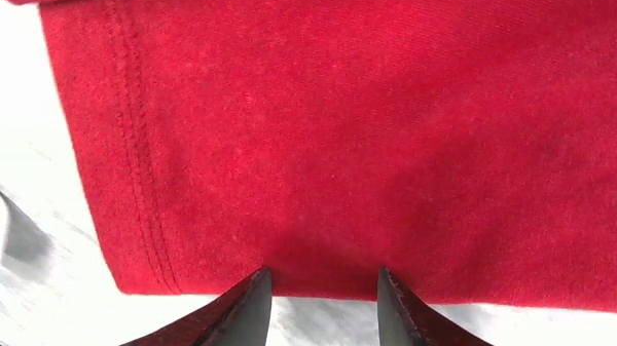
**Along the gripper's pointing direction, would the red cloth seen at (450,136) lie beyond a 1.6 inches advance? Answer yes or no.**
No

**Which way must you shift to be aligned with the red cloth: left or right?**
Right

